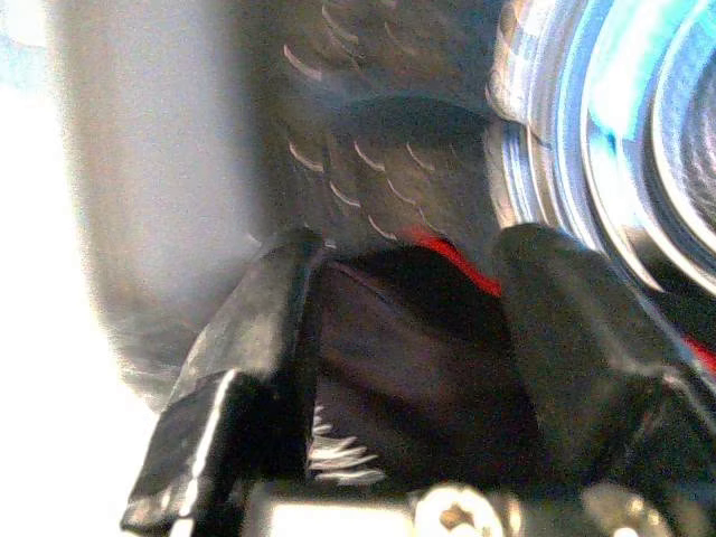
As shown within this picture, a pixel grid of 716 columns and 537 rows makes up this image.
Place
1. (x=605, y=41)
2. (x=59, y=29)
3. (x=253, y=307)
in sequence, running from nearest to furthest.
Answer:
1. (x=253, y=307)
2. (x=59, y=29)
3. (x=605, y=41)

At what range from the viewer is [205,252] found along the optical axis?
0.673ft

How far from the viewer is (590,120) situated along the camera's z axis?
19.27 inches

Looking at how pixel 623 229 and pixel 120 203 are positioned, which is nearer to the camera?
pixel 120 203

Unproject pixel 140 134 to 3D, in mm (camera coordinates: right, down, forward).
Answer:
(-87, -52, 182)

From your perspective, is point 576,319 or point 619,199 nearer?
point 576,319

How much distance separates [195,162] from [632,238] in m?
0.490

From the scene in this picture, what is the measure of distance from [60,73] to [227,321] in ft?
0.499

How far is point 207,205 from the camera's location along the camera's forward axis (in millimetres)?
208

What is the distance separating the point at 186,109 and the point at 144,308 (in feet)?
0.288

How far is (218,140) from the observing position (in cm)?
21.3

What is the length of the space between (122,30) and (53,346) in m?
0.119

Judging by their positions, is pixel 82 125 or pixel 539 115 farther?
pixel 539 115

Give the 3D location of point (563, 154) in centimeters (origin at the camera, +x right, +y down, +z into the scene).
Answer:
(23.4, -12.0, 50.2)

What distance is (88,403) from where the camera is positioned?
154 mm

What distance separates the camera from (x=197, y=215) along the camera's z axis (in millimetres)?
203

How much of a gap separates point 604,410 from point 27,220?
0.602 ft

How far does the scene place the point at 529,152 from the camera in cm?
50.3

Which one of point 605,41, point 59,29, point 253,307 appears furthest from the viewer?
point 605,41

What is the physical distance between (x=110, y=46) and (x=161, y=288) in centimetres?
9.5

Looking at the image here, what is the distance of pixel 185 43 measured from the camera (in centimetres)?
19.2

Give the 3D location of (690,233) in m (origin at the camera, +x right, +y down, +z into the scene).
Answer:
(0.366, -0.031, 0.484)

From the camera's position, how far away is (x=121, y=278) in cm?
17.9
